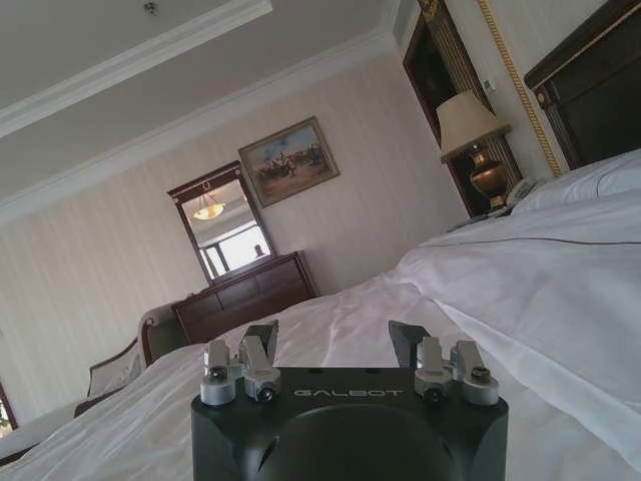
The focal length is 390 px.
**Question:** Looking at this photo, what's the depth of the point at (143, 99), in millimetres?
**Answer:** 3170 millimetres.

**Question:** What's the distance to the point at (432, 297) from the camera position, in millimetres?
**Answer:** 781 millimetres.

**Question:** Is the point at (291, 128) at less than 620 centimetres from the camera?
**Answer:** Yes.

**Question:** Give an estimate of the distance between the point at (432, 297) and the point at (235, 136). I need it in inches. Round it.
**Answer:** 131 inches.

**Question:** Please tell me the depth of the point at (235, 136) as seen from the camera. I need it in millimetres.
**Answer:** 3755 millimetres.

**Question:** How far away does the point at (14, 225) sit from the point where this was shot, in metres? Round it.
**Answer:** 3.85 metres.

